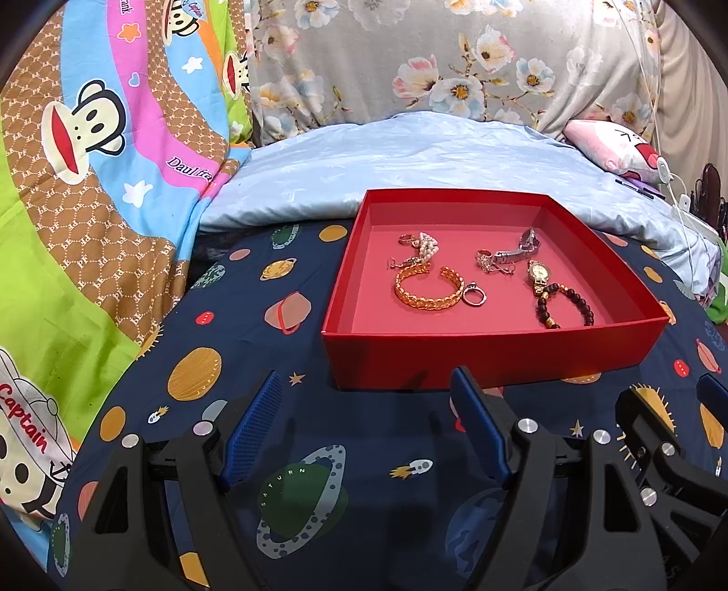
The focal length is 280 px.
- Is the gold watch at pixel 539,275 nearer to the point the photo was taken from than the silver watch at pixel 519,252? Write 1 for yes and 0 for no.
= 1
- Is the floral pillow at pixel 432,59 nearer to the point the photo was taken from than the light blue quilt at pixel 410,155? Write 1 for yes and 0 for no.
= 0
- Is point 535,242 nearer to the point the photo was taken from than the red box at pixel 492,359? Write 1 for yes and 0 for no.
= 0
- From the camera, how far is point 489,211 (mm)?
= 313
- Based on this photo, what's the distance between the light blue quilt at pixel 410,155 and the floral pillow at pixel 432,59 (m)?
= 0.607
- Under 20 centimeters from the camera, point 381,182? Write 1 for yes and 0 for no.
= 0
